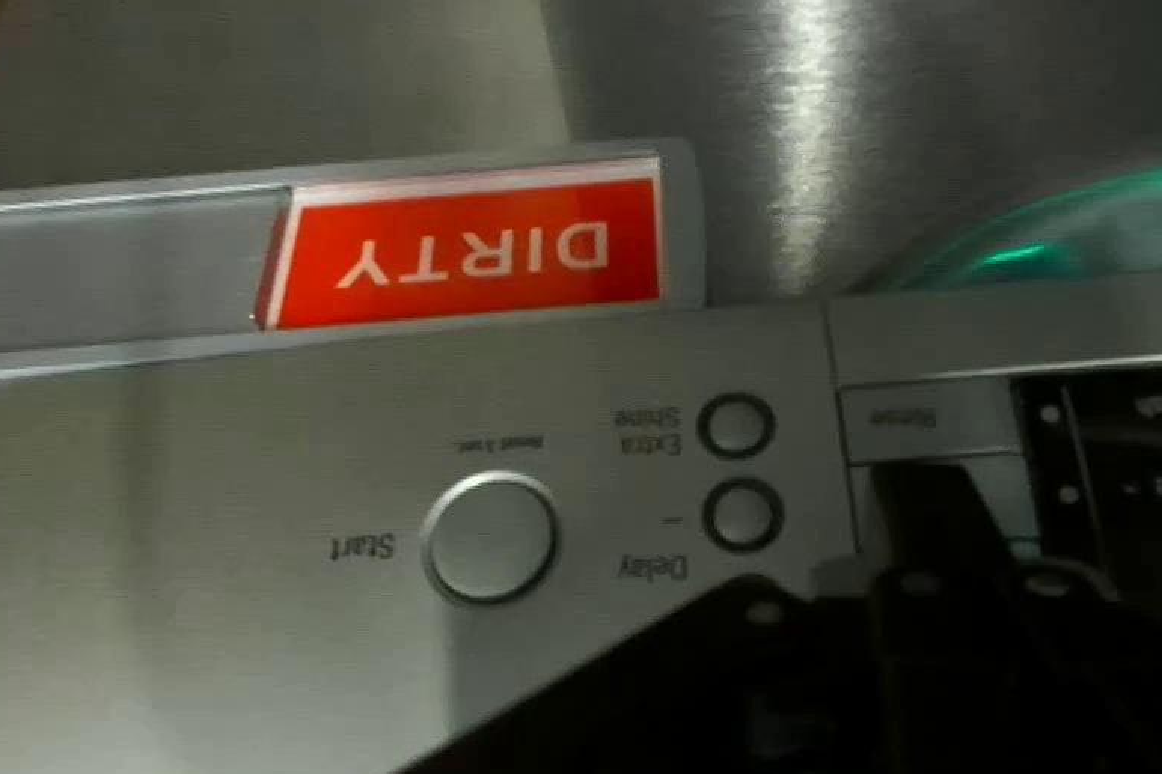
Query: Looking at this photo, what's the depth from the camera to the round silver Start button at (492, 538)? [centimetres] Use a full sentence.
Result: The camera sees the round silver Start button at (492, 538) at a depth of 18.1 centimetres.
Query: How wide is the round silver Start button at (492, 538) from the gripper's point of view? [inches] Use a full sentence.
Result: The physical width of the round silver Start button at (492, 538) comes out to 0.9 inches.
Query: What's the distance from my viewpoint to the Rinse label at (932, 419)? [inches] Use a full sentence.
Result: In this image, the depth of the Rinse label at (932, 419) is roughly 7.3 inches.
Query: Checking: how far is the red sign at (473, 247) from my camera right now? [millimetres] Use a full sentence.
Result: The distance from the camera to the red sign at (473, 247) is 226 millimetres.
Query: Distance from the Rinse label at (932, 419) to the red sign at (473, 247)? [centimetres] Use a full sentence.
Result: The 3D distance between the red sign at (473, 247) and the Rinse label at (932, 419) comes to 10.1 centimetres.
